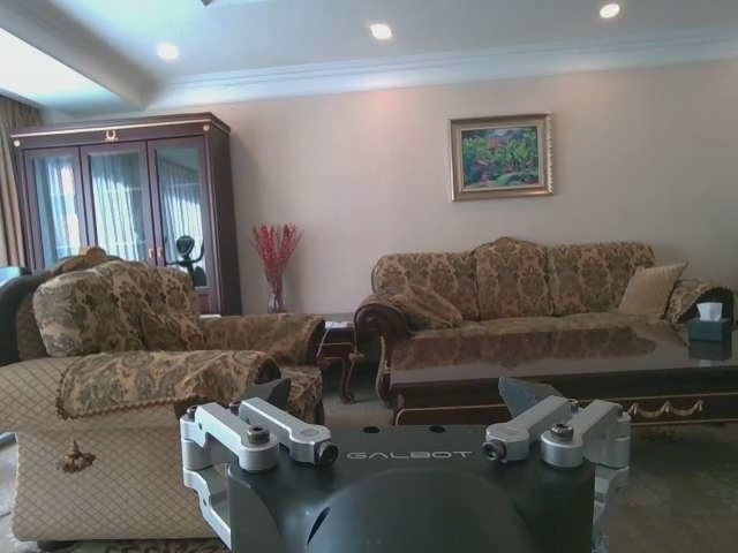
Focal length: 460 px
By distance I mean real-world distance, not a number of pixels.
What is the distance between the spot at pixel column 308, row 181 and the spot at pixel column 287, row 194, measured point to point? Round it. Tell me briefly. Roughly 0.2 m.
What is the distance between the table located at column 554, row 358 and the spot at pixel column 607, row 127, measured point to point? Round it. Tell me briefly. Roughly 2.6 m.
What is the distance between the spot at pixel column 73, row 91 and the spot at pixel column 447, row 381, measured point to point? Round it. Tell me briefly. Roughly 3.5 m.
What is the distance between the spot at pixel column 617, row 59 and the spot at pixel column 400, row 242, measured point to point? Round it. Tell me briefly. Roughly 2.2 m.
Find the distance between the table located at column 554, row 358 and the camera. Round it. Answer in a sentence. It's 1.7 m away.
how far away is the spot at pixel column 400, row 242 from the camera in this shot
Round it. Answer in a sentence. It's roughly 3.7 m from the lens.
